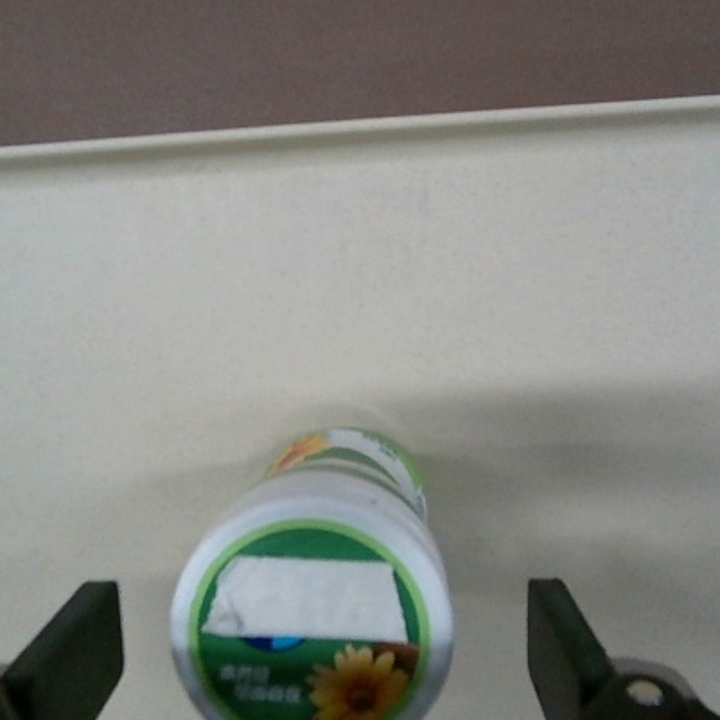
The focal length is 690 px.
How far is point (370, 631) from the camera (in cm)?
12.7
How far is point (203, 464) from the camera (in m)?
0.217
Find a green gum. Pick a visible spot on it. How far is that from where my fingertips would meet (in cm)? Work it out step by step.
Where the fingertips would meet: at (327, 585), depth: about 15.5 cm
Green gum: at (311, 634), depth: about 12.7 cm
Forward = object depth - fingertip depth = 12.7 - 15.5 = -2.8 cm
Right of the fingertips: about -0.1 cm
Down from the fingertips: about 0.0 cm
Straight-line distance = sqrt(forward^2 + right^2 + down^2) = sqrt((-2.8)^2 + (-0.1)^2 + 0.0^2) = 2.8 cm
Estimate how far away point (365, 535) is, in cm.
12.7
